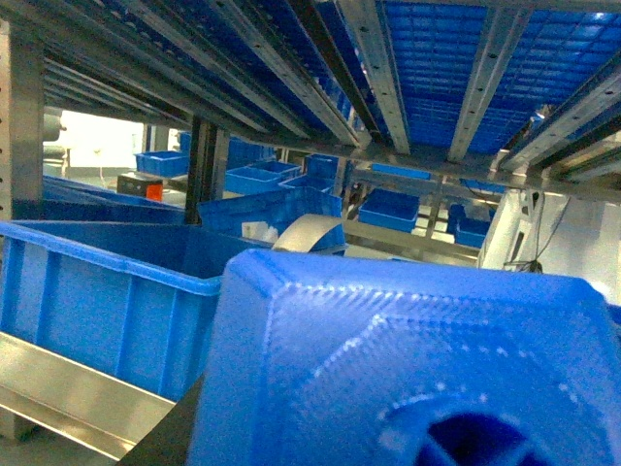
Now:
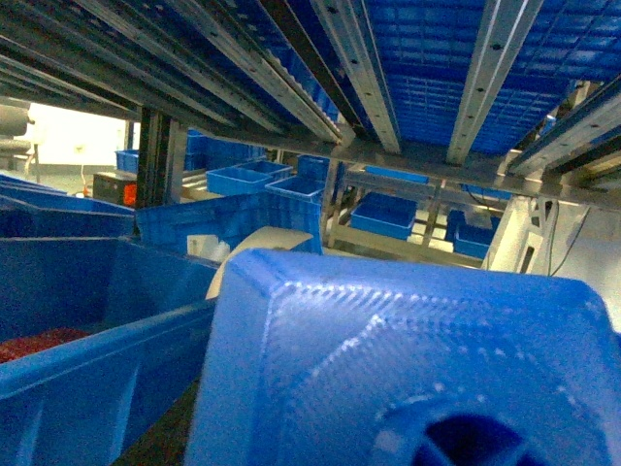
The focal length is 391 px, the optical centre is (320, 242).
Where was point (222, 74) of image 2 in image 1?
[272, 94]
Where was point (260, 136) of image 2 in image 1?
[290, 140]
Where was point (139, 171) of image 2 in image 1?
[189, 172]
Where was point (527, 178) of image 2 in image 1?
[514, 172]
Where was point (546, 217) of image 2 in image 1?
[534, 207]
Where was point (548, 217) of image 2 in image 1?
[536, 206]
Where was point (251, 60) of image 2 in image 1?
[306, 89]
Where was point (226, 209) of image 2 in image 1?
[274, 200]
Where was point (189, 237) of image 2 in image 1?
[243, 224]
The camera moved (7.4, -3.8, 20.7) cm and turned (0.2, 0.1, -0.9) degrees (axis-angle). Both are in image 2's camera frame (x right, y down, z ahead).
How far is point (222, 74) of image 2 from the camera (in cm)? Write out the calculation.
In image 1: (272, 94)
Lens distortion: small
With the camera's turn undone = (272, 94) rotated by (-0.2, -0.1, 0.9) degrees = (274, 95)
Disparity in x = 274 - 222 = 52 px
Pixels from centre = 274 - 320 = -46 px
Depth = (focal length * move right - pixels from centre * move ahead) / disparity = (391 * 7.4 - (-46) * 20.7) / 52 = (2893.4 - (-952.2)) / 52 = 3845.6 / 52 = 74.0 cm
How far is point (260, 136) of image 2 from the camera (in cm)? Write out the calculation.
In image 1: (290, 140)
Lens distortion: small
With the camera's turn undone = (290, 140) rotated by (-0.2, -0.1, 0.9) degrees = (291, 141)
Disparity in x = 291 - 260 = 31 px
Pixels from centre = 291 - 320 = -29 px
Depth = (focal length * move right - pixels from centre * move ahead) / disparity = (391 * 7.4 - (-29) * 20.7) / 31 = (2893.4 - (-600.3)) / 31 = 3493.7 / 31 = 112.7 cm
